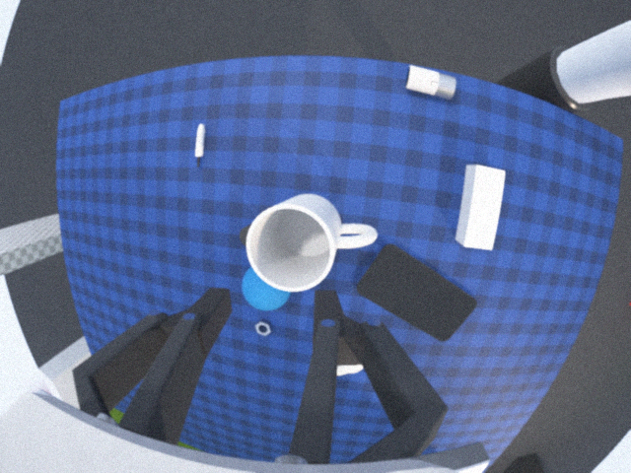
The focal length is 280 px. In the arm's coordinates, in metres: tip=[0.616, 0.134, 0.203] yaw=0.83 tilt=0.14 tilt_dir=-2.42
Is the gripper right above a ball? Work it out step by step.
Ball: pixel (262, 292)
Spot straight below the gripper: (324, 220)
Gap right in the image: about -0.059 m
Gap up in the image: about -0.067 m
Image right, in the arm's axes = (cos(yaw), sin(yaw)) = (cos(0.83), sin(0.83)) = (0.675, 0.738)
Image up, in the arm's axes = (-sin(yaw), cos(yaw)) = (-0.738, 0.675)
Move = gap right * image right + gap up * image up = -0.059 * (0.675, 0.738) + (-0.067) * (-0.738, 0.675) = (0.010, -0.089) m
New position = tip + move = (0.616, 0.134) + (0.010, -0.089) = (0.626, 0.045) m
Length of the move = sqrt(0.010^2 + (-0.089)^2) = 0.090 m
Lined up (within 0.02 m)? 0.090 >= 0.02, so no
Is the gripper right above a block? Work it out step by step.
Block: pixel (480, 207)
Spot straight below the gripper: (324, 220)
Gap right in the image: about 0.168 m
Gap up in the image: about 0.025 m
Image right, in the arm's axes = (cos(yaw), sin(yaw)) = (cos(0.83), sin(0.83)) = (0.675, 0.738)
Image up, in the arm's axes = (-sin(yaw), cos(yaw)) = (-0.738, 0.675)
Move = gap right * image right + gap up * image up = 0.168 * (0.675, 0.738) + 0.025 * (-0.738, 0.675) = (0.095, 0.141) m
New position = tip + move = (0.616, 0.134) + (0.095, 0.141) = (0.711, 0.275) m
Length of the move = sqrt(0.095^2 + 0.141^2) = 0.170 m
Lined up (within 0.02 m)? 0.170 >= 0.02, so no
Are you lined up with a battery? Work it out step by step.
Battery: pixel (430, 82)
Spot straight below the gripper: (324, 220)
Gap right in the image: about 0.112 m
Gap up in the image: about 0.152 m
Image right, in the arm's axes = (cos(yaw), sin(yaw)) = (cos(0.83), sin(0.83)) = (0.675, 0.738)
Image up, in the arm's axes = (-sin(yaw), cos(yaw)) = (-0.738, 0.675)
Move = gap right * image right + gap up * image up = 0.112 * (0.675, 0.738) + 0.152 * (-0.738, 0.675) = (-0.037, 0.185) m
New position = tip + move = (0.616, 0.134) + (-0.037, 0.185) = (0.579, 0.319) m
Length of the move = sqrt((-0.037)^2 + 0.185^2) = 0.189 m
Lined up (within 0.02 m)? 0.189 >= 0.02, so no
